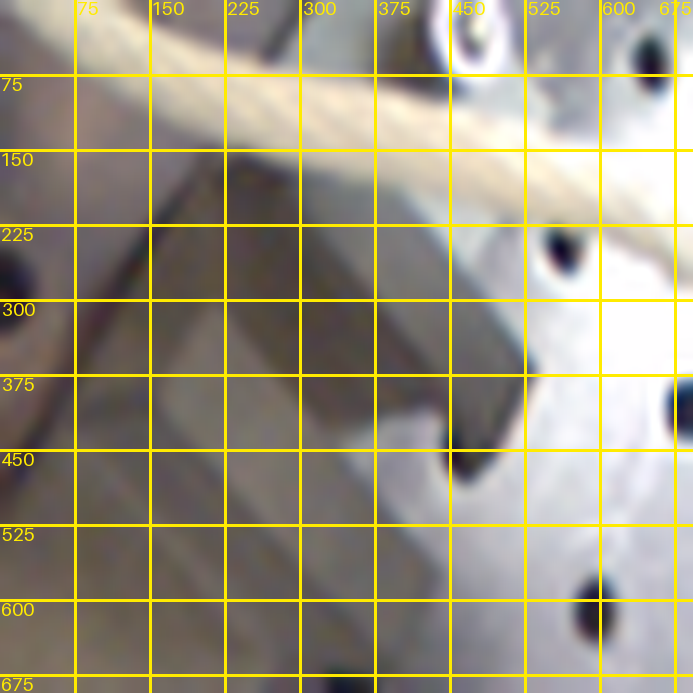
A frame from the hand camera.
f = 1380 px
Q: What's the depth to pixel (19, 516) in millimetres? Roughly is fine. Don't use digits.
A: one hundred twenty-four millimetres
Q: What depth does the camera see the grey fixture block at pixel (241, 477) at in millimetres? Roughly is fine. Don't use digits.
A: one hundred nine millimetres
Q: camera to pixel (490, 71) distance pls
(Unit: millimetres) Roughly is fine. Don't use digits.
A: one hundred forty-seven millimetres
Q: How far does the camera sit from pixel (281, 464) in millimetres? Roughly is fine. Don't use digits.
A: one hundred eleven millimetres
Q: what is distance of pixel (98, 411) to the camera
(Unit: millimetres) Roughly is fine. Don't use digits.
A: one hundred twenty-three millimetres
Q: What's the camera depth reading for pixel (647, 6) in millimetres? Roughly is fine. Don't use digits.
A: one hundred seventy millimetres
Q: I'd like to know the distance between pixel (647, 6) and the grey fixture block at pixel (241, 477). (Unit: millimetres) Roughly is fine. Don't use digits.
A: eighty-six millimetres
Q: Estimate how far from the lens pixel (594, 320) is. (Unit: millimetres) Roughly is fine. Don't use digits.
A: one hundred sixty-two millimetres
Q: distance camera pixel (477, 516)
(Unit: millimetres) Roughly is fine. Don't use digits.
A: one hundred fifty-three millimetres
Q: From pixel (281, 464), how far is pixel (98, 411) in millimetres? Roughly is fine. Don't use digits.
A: twenty-one millimetres
